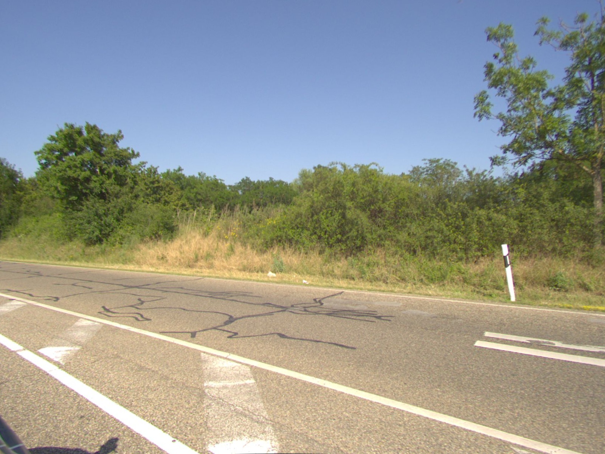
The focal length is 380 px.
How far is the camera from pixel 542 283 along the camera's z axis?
9424mm

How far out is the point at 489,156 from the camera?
11.4m

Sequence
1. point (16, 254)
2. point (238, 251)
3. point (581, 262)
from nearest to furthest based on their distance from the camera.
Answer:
1. point (581, 262)
2. point (238, 251)
3. point (16, 254)

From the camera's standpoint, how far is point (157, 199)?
1815 inches

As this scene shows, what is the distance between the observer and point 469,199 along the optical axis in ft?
40.3

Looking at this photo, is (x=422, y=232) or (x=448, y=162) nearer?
(x=422, y=232)

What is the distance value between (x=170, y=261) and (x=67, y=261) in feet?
27.5

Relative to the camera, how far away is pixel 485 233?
11631 mm

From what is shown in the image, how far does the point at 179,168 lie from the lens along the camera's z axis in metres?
60.2

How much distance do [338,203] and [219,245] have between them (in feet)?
20.0

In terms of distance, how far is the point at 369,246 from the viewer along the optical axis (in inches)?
535

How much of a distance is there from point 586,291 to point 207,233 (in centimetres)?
1485

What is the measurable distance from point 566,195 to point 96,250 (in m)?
22.2

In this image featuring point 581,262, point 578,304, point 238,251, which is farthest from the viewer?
point 238,251

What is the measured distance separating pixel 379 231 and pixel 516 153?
5236 mm

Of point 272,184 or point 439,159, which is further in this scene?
point 272,184

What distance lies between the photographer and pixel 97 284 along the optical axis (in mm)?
10939

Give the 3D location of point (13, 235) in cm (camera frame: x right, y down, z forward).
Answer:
(-2325, 66, 2924)

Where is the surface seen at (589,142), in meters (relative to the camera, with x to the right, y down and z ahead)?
(7.07, -2.03, 9.65)

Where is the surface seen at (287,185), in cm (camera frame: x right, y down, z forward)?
(-223, -577, 5473)

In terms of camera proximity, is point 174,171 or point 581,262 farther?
point 174,171

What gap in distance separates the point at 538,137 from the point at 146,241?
58.5 feet

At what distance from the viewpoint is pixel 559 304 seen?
7.54m
